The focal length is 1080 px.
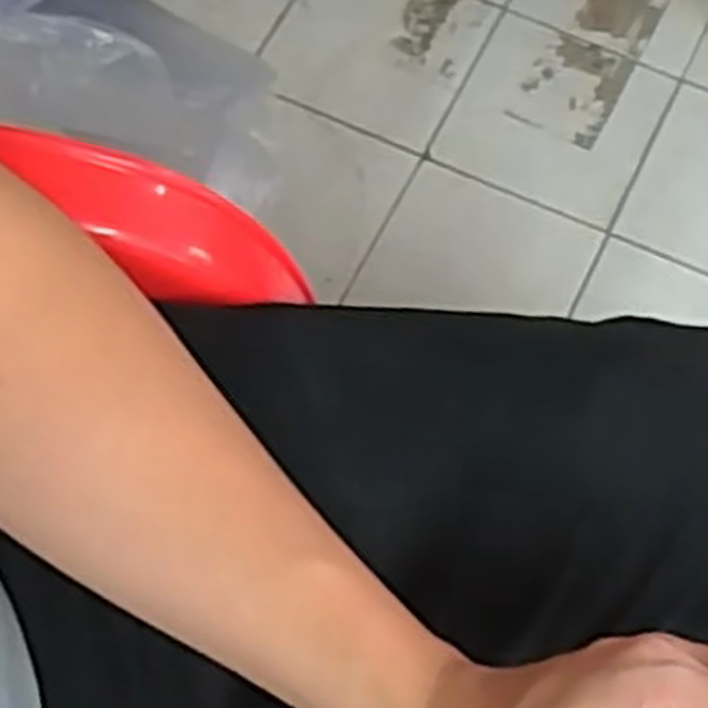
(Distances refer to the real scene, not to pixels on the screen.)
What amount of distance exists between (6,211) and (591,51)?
0.865m

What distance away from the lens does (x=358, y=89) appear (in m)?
1.094

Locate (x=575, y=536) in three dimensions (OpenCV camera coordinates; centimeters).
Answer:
(8.2, 6.8, 38.9)

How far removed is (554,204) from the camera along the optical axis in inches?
40.86

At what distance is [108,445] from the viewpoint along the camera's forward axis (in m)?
0.335

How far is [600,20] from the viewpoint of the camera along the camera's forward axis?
1108 mm

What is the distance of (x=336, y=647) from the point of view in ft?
1.048

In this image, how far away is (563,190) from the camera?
1.039m

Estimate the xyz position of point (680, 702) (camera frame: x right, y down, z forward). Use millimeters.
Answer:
(85, 92, 268)

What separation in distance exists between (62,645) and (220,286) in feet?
0.538

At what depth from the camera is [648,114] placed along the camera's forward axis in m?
1.063

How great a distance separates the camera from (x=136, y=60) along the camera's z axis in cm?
86.5

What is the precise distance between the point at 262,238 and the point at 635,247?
0.615 meters

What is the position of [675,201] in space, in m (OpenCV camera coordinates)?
(0.311, -0.148, 1.017)

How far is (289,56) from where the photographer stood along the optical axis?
1.104 metres
